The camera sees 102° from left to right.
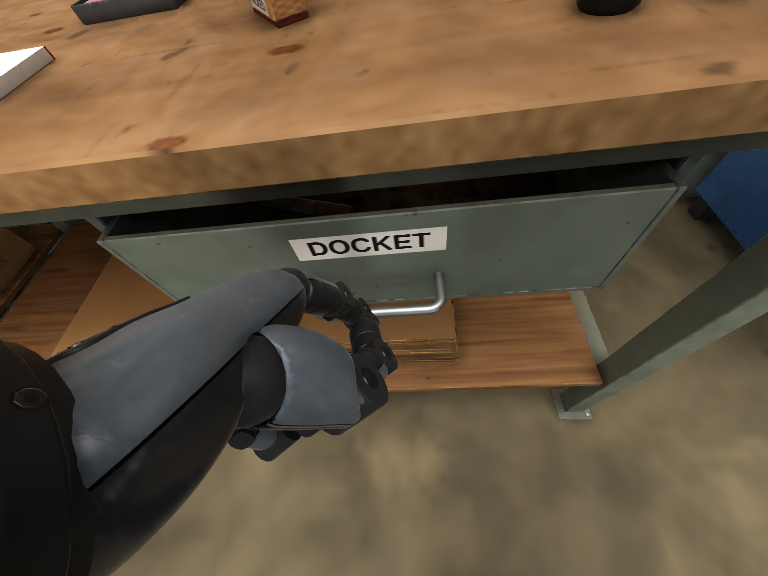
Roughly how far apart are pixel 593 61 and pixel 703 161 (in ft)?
4.243

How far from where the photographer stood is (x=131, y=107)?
201 millimetres

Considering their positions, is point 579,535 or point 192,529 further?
point 192,529

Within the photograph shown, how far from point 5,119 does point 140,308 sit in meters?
0.639

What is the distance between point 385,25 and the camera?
0.222m

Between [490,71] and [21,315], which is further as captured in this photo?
[21,315]

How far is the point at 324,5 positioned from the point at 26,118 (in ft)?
0.771

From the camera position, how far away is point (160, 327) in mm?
68

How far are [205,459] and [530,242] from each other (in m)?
0.243

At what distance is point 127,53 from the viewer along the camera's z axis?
262 millimetres

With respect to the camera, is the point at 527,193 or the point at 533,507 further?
the point at 533,507

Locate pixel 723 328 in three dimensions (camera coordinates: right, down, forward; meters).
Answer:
(0.428, 0.051, 0.394)

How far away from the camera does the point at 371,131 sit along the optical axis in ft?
0.514

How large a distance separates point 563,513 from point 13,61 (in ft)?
3.541

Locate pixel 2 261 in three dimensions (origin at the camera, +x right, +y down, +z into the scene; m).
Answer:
(-1.194, -0.083, 0.979)

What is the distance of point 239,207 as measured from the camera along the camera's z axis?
0.423 m

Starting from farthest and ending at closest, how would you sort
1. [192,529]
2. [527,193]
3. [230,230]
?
[192,529]
[527,193]
[230,230]

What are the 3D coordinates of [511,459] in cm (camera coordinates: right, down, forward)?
(31.2, 42.0, 76.6)

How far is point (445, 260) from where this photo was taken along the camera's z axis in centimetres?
26.0

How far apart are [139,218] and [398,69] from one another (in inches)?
9.93

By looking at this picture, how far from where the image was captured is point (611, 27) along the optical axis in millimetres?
177

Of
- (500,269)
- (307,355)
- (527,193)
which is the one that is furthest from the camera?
(527,193)

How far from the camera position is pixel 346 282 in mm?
288
